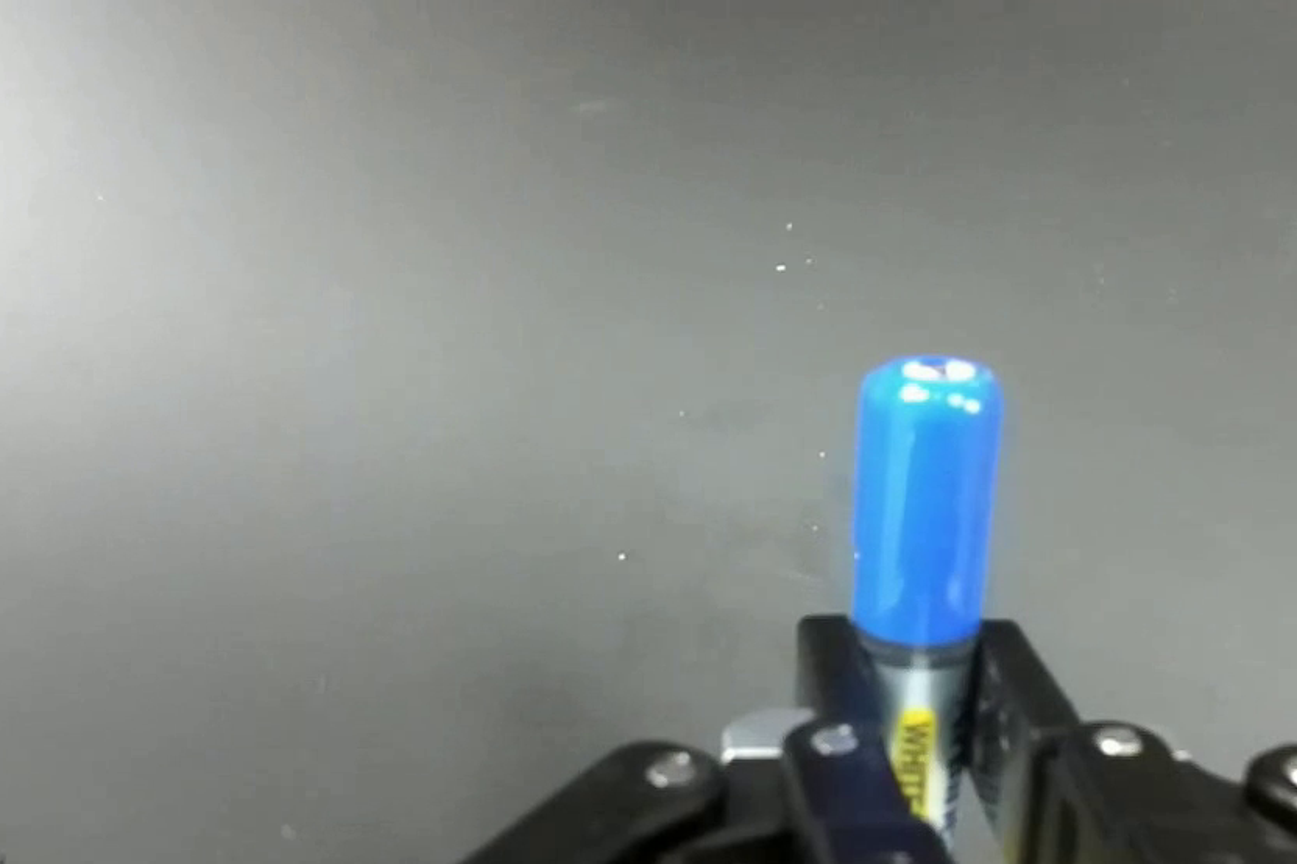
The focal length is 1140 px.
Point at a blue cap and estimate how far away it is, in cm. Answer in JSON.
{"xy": [929, 403], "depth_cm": 14.7}
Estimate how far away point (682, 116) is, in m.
0.324
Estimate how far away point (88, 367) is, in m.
0.289
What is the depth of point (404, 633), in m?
0.293
